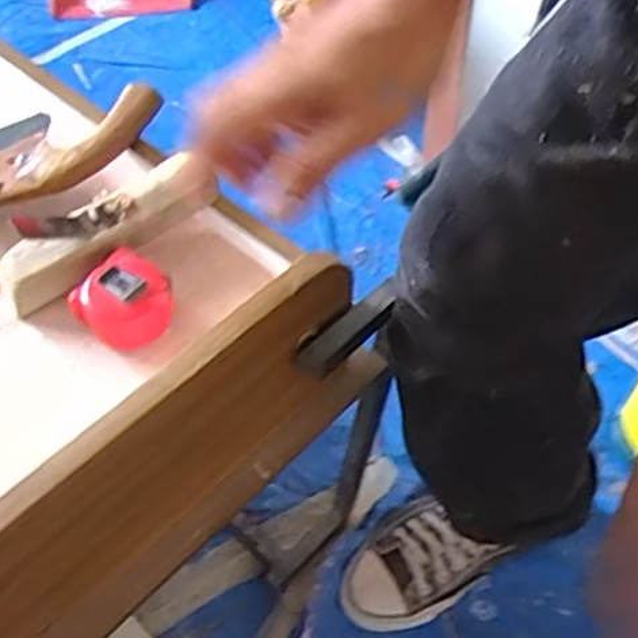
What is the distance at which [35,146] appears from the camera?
0.646 meters

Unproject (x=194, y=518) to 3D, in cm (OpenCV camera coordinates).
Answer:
(-9.0, 14.3, 56.2)

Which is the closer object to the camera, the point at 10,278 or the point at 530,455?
the point at 10,278

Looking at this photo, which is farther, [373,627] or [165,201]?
[373,627]

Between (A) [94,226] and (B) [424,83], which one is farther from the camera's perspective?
(A) [94,226]

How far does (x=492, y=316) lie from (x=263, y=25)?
3.775ft

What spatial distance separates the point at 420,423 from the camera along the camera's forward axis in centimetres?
63.9

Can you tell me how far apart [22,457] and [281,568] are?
0.381m

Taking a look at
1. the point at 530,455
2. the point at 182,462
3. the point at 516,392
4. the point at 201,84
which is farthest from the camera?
the point at 201,84

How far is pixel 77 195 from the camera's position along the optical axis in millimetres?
632

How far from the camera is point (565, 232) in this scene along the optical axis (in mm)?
443

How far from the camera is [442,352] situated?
507 millimetres

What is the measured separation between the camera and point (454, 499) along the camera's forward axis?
2.257 feet

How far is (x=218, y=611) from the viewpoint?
812 millimetres

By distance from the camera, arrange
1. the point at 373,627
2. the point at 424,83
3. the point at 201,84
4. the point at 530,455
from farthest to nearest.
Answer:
the point at 201,84
the point at 373,627
the point at 530,455
the point at 424,83

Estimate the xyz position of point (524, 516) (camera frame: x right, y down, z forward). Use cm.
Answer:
(18.0, 17.3, 69.9)

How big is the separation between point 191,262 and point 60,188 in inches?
4.95

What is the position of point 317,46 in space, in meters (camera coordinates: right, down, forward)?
(-0.001, -0.130, 0.371)

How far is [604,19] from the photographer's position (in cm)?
43.1

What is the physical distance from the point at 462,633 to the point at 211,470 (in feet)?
1.348

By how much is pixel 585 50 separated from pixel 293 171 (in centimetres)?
18.0

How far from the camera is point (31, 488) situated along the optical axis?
42.1 cm

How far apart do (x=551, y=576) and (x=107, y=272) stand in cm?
58.8
